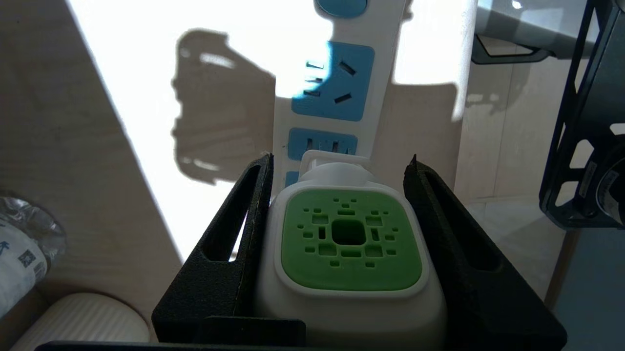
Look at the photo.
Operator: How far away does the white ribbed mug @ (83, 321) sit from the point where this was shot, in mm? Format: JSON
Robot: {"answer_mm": 255}
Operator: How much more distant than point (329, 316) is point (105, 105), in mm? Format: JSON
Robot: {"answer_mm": 122}
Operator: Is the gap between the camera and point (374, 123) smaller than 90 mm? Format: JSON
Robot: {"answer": false}
